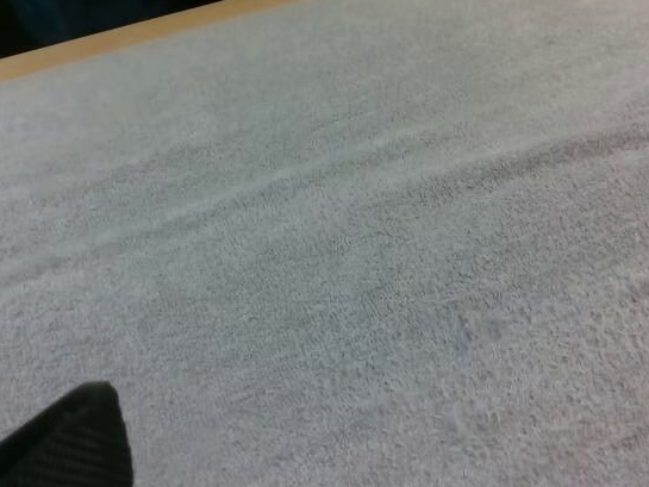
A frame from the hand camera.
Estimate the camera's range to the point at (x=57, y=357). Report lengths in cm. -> 35.6
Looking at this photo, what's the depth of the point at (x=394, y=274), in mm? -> 378
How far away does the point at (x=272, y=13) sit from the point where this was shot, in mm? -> 589
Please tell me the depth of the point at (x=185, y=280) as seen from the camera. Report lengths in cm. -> 38.5
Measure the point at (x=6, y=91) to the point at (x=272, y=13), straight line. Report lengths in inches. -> 8.2
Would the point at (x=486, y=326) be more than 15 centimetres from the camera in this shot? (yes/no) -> yes
